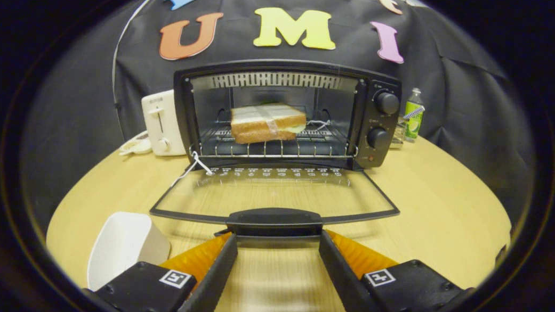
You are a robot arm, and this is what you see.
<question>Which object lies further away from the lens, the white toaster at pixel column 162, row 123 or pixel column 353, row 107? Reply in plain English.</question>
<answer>My answer is the white toaster at pixel column 162, row 123.</answer>
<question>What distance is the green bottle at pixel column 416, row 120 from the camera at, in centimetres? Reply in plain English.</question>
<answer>The green bottle at pixel column 416, row 120 sits about 38.0 centimeters away.</answer>
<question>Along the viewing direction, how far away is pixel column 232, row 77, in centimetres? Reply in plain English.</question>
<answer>Roughly 20.6 centimeters.</answer>
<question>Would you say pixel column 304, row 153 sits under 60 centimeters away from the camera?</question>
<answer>Yes</answer>
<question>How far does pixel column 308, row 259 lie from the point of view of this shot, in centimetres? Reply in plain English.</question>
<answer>The depth is 13.4 centimeters.</answer>
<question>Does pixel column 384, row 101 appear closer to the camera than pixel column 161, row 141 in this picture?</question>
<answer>Yes</answer>
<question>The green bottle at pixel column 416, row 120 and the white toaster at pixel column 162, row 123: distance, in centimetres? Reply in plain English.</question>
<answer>They're about 65.0 centimeters apart.</answer>
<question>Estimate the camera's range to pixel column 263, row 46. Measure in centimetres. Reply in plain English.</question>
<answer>Approximately 54.6 centimeters.</answer>
